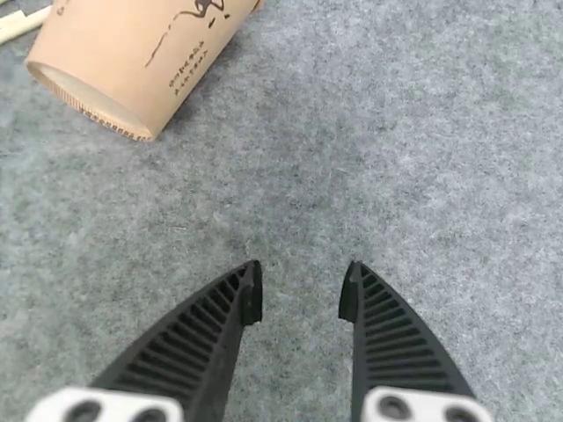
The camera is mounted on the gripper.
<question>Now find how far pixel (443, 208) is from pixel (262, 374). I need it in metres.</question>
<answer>0.113 meters</answer>
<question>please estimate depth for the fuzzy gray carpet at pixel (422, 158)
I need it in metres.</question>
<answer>0.200 meters</answer>
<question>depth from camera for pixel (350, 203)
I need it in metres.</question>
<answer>0.188 meters</answer>
